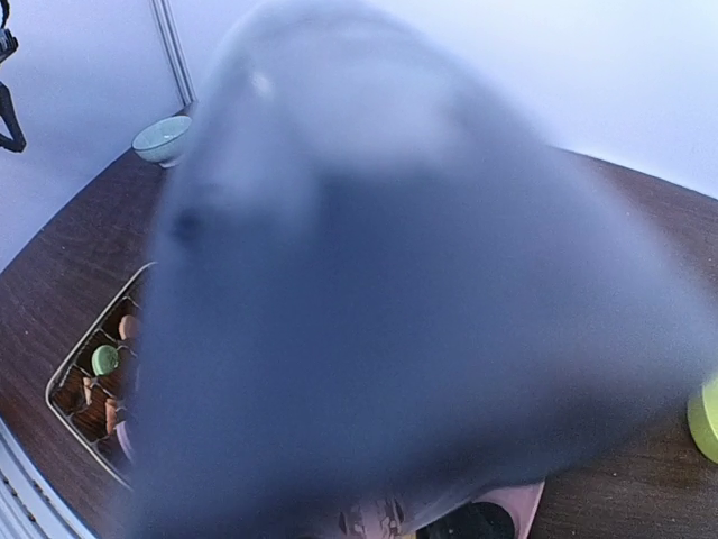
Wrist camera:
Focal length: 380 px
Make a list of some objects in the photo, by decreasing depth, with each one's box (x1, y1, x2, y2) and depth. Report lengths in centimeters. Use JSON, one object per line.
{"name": "light green bowl", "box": [132, 115, 192, 167], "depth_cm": 51.4}
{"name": "green round candy", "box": [92, 345, 119, 376], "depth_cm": 28.6}
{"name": "pink tray", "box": [476, 482, 544, 539], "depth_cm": 22.7}

